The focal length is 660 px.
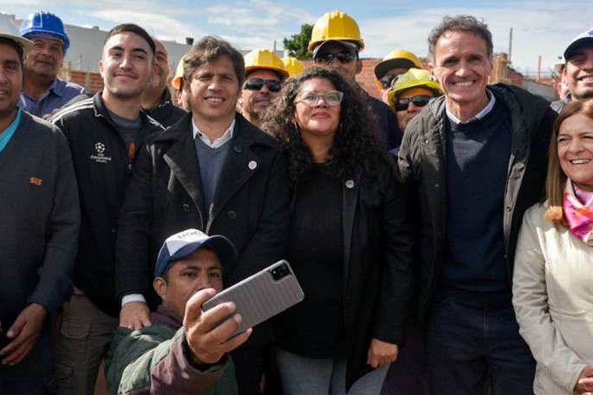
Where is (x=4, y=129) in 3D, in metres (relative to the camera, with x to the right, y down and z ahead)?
(-1.38, -0.32, 3.02)

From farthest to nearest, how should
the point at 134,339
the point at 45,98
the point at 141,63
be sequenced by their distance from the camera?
the point at 45,98 > the point at 141,63 > the point at 134,339

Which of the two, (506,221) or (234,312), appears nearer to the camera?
(234,312)

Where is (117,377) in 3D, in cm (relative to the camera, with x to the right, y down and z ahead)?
(-62, 62, 227)

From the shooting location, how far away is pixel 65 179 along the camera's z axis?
3.09m

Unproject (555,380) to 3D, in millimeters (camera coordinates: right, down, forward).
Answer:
(1063, 755, 2864)

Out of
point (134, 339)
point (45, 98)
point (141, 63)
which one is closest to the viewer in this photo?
point (134, 339)

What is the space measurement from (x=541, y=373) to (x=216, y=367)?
5.53 feet

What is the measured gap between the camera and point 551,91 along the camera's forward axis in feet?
83.3

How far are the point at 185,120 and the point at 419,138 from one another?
46.1 inches

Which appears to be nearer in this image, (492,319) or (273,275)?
(273,275)

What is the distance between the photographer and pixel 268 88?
15.9ft

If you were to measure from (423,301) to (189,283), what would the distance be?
127 centimetres

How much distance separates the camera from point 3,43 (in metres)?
3.03

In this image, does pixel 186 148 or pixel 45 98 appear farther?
pixel 45 98

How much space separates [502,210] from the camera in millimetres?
3170

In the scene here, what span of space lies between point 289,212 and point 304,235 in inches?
5.2

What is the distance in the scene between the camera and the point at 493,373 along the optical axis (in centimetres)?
321

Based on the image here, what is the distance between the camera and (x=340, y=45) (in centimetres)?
514

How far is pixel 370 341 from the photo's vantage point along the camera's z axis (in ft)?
10.7

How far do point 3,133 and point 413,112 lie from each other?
113 inches

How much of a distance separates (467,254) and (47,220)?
1975mm

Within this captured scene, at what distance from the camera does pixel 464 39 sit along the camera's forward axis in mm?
3209
